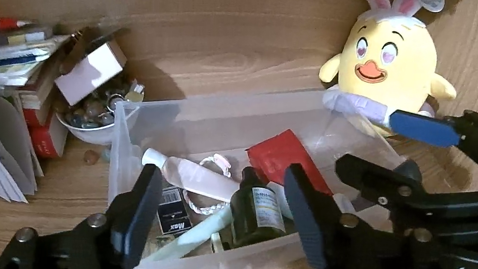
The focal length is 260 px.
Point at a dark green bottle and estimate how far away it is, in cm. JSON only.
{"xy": [258, 221], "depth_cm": 17.3}
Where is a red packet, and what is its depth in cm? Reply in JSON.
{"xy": [272, 155], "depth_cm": 26.9}
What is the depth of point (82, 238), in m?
0.07
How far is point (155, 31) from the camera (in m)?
0.31
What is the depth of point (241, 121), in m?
0.29
